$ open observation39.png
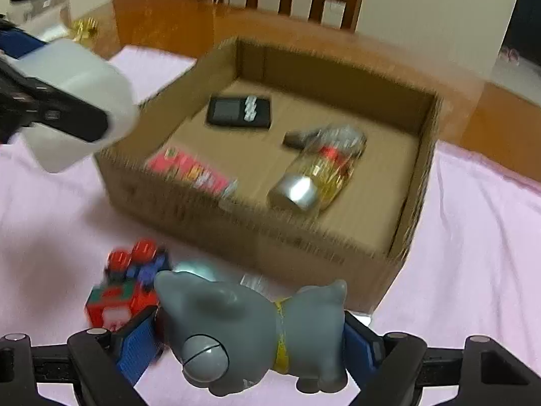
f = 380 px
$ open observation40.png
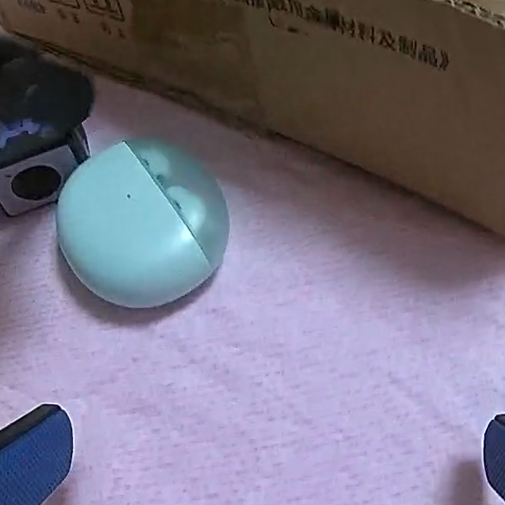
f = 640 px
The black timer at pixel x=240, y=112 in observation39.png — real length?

0.070 meters

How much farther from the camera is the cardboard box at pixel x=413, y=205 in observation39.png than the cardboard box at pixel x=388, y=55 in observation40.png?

0.103 meters

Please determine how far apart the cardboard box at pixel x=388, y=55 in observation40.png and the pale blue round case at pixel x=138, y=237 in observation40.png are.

0.084 meters

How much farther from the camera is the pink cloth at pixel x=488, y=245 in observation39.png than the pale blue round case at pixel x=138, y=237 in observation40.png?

0.136 meters

